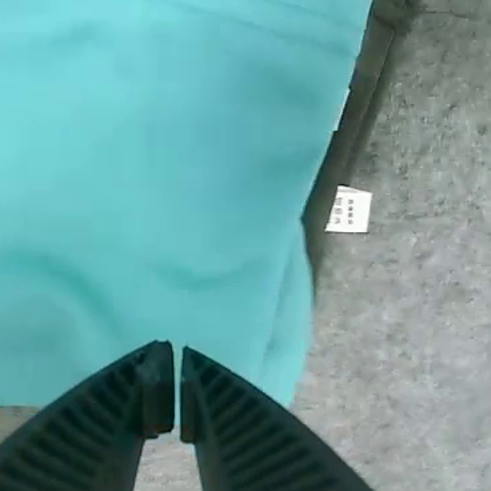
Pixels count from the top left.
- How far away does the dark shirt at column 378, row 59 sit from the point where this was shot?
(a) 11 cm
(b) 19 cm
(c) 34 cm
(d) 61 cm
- (b) 19 cm
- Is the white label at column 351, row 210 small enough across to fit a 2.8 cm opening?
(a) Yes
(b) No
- (a) Yes
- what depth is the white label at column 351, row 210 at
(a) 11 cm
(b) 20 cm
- (b) 20 cm
